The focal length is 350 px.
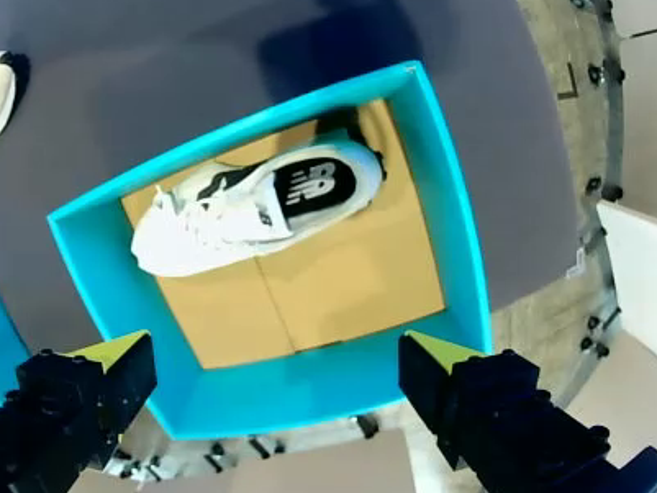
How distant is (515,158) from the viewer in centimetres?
39.4

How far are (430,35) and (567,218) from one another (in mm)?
320

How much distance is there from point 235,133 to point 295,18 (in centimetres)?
20.0

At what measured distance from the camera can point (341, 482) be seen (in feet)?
3.875

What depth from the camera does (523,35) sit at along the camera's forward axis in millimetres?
343

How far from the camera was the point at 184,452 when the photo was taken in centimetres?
161.0

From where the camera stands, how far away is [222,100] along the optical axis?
1.197 ft

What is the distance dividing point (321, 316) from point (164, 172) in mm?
262

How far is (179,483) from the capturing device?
1.472 m

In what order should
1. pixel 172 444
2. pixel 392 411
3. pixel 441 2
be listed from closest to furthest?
pixel 441 2 → pixel 392 411 → pixel 172 444

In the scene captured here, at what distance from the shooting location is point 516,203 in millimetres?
412

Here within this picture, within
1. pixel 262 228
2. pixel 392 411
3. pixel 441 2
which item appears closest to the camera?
pixel 262 228

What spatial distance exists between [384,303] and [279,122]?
10.57 inches

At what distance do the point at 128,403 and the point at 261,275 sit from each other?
351mm

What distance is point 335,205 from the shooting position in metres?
0.316

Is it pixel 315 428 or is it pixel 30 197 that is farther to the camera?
pixel 315 428

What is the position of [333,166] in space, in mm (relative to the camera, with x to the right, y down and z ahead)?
(6, -80, 341)

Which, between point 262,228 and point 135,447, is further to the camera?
point 135,447

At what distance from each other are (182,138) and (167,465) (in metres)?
2.114

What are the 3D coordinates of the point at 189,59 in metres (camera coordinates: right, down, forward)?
(-0.163, -0.223, 0.347)

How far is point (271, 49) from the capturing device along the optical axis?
13.71 inches

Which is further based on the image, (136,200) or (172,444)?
(172,444)

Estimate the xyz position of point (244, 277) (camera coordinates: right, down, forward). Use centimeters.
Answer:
(-10.5, 4.0, 42.9)
